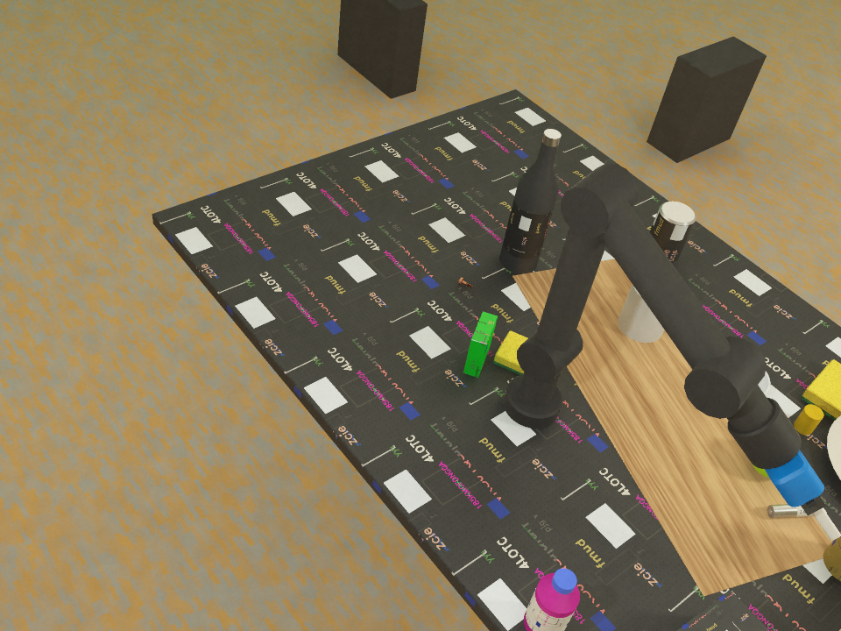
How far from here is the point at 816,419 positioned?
4.948 feet

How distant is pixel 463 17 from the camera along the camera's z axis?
4.084 m

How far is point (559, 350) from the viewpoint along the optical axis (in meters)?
1.363

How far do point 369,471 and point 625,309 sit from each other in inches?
22.96

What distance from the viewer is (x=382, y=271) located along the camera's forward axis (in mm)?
1697

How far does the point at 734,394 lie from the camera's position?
1.079 metres

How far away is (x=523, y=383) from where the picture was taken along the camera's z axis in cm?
145.2

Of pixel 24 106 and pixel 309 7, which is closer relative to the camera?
pixel 24 106

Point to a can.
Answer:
(673, 228)

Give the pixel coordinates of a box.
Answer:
[480, 344]

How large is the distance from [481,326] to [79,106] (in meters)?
2.334

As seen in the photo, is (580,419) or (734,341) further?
(580,419)

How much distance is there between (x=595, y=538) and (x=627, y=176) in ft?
1.793

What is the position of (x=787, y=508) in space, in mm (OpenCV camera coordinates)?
(577, 304, 1398)

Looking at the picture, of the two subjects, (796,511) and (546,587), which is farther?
(796,511)

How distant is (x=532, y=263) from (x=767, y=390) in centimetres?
48.7

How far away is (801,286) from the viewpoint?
3030 millimetres

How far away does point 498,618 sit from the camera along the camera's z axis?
4.049ft

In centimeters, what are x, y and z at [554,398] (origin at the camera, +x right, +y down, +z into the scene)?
(22.3, 13.8, 148.1)
